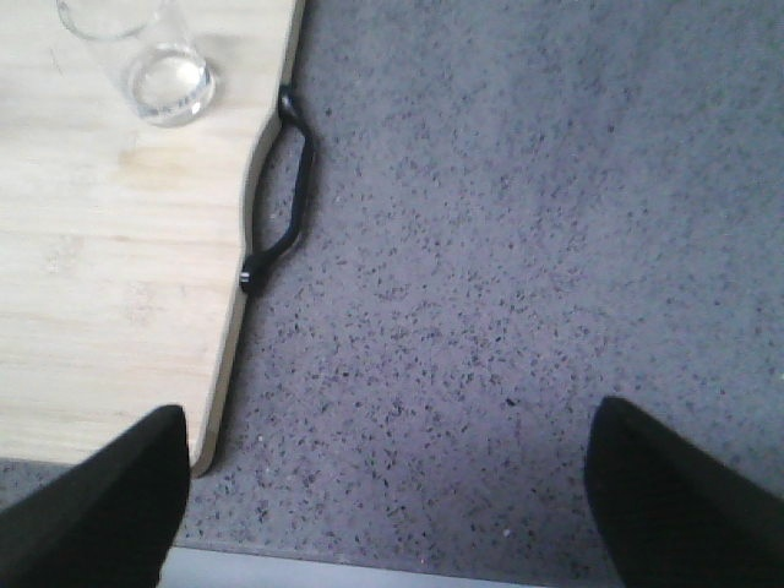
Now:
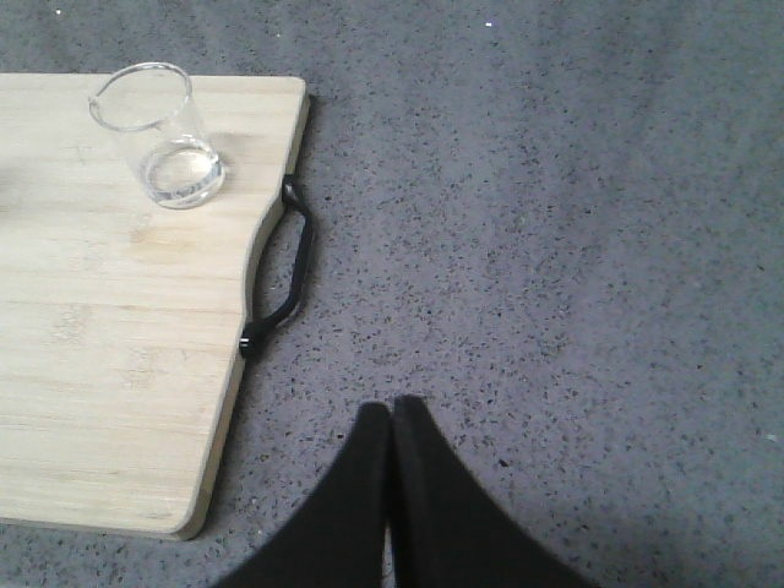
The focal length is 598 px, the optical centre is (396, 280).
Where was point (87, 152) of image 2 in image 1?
[63, 59]
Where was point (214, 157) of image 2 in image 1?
[202, 65]
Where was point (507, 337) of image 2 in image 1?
[518, 271]
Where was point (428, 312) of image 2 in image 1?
[436, 244]
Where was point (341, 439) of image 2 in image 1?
[346, 377]
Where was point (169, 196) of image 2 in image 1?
[156, 112]
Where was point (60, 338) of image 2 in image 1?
[53, 272]
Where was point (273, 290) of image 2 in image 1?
[273, 219]
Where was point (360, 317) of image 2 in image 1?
[365, 249]
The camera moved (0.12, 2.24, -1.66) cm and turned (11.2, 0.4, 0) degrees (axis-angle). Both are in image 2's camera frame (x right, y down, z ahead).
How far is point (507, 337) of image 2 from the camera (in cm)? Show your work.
Match in image 1: (518, 271)
Lens distortion: small
Corrected for the turn = (518, 271) rotated by (-11.2, -0.4, 0) degrees = (516, 389)
Disparity in y = 389 - 337 = 52 px
Pixels from centre = 389 - 280 = 109 px
Depth = (focal length · move down - pixels from centre · move ahead) / disparity = (598 · 2.24 - 109 · (-1.66)) / 52 = (1339.52 - (-180.94)) / 52 = 1520.46 / 52 = 29.2 cm
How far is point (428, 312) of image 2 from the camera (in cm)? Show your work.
Match in image 1: (436, 244)
Lens distortion: small
Corrected for the turn = (436, 244) rotated by (-11.2, -0.4, 0) degrees = (432, 361)
Disparity in y = 361 - 312 = 49 px
Pixels from centre = 361 - 280 = 81 px
Depth = (focal length · move down - pixels from centre · move ahead) / disparity = (598 · 2.24 - 81 · (-1.66)) / 49 = (1339.52 - (-134.46)) / 49 = 1473.98 / 49 = 30.1 cm
